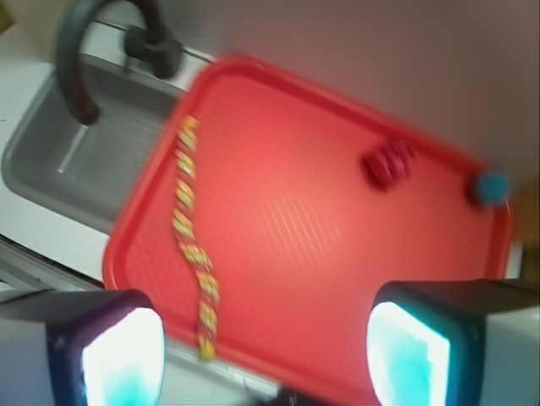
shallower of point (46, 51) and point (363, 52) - Point (363, 52).
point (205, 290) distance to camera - 0.264 meters.
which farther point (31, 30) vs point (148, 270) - Point (31, 30).
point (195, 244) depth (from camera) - 0.276 meters.
